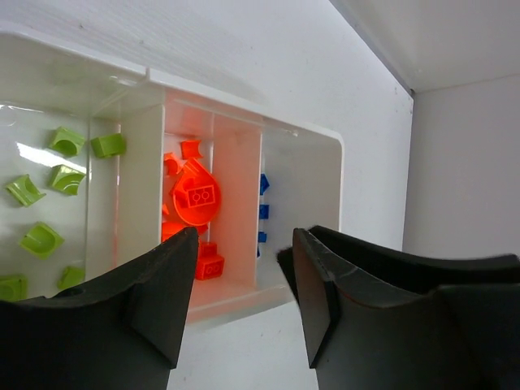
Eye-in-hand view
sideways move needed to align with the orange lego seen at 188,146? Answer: left: 5.7 cm
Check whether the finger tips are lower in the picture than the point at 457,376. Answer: no
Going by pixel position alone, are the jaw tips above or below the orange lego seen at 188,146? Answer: below
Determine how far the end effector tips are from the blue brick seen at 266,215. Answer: ~19.7 cm
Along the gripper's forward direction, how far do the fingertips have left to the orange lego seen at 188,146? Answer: ~12.8 cm
